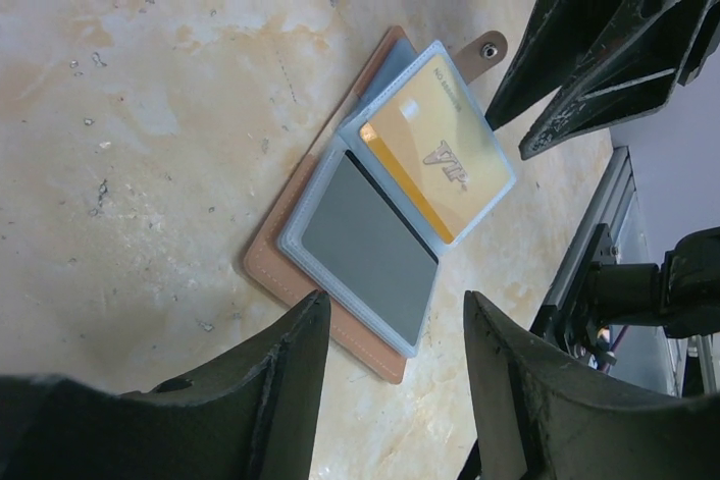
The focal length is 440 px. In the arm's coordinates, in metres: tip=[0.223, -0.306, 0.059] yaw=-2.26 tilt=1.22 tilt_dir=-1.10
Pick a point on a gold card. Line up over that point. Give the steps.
Gold card: at (425, 135)
Going straight down, the gripper lands at: (305, 304)
Offset right in the image: about 0.046 m
Offset up in the image: about 0.081 m
Image right, in the arm's axes = (cos(yaw), sin(yaw)) = (cos(-2.26), sin(-2.26)) = (-0.636, -0.772)
Image up, in the arm's axes = (-sin(yaw), cos(yaw)) = (0.772, -0.636)
Move = offset right * image right + offset up * image up = 0.046 * (-0.636, -0.772) + 0.081 * (0.772, -0.636) = (0.033, -0.087) m
Target = tip + move = (0.223, -0.306) + (0.033, -0.087) = (0.256, -0.393) m
Length of the move = sqrt(0.033^2 + (-0.087)^2) = 0.093 m
Lined up before moving (within 0.02 m)? 0.093 >= 0.02, so no
